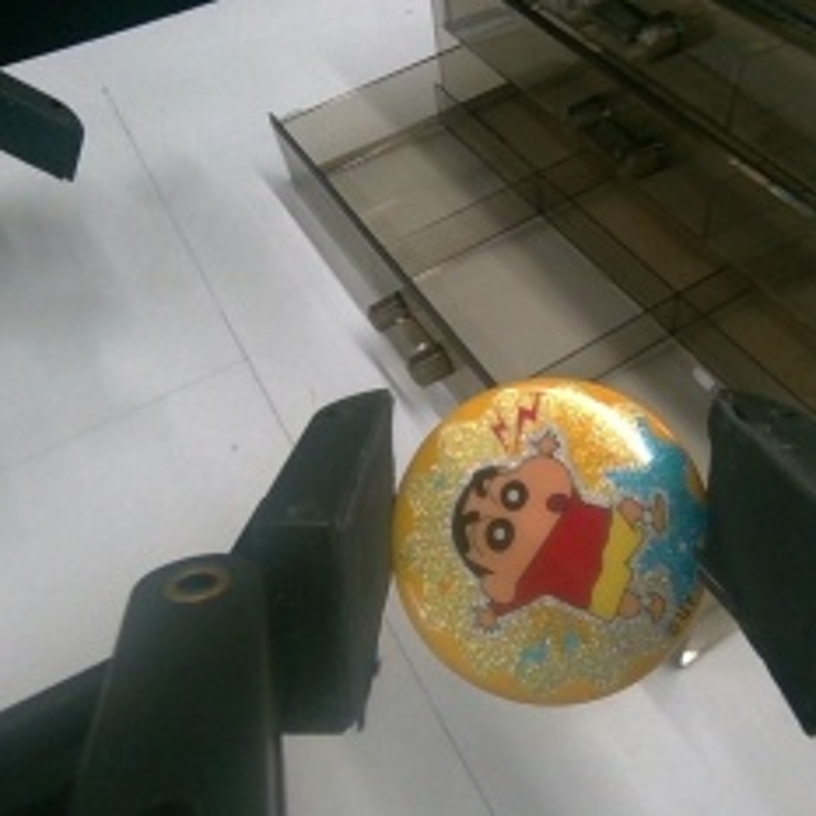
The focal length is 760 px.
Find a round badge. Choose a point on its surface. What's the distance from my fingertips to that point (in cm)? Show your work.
Where the fingertips would meet: at (545, 453), depth ≈ 11.2 cm
Round badge: at (551, 520), depth ≈ 8.5 cm
Forward = object depth - fingertip depth = 8.5 - 11.2 = -2.7 cm
Right of the fingertips ≈ -0.1 cm
Down from the fingertips ≈ 0.6 cm
Straight-line distance = √(forward² + right² + down²) = √((-2.7)² + (-0.1)² + 0.6²) = 2.8 cm
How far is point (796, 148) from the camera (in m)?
0.163
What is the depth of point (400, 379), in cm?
23.4
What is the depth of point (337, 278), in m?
0.262
